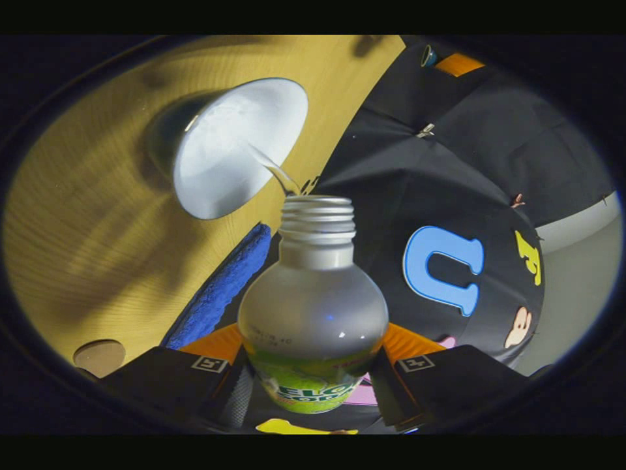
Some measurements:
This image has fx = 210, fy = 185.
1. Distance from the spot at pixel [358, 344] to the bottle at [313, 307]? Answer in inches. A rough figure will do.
Roughly 1 inch
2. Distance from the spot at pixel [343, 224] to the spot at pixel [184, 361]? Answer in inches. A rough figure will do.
Roughly 4 inches
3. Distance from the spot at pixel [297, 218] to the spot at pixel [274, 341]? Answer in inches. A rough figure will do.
Roughly 2 inches
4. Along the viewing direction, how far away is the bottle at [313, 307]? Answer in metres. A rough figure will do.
Roughly 0.07 metres
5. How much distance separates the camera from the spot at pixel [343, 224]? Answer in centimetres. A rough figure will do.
Roughly 8 centimetres
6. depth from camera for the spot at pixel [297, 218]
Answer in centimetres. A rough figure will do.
Roughly 8 centimetres
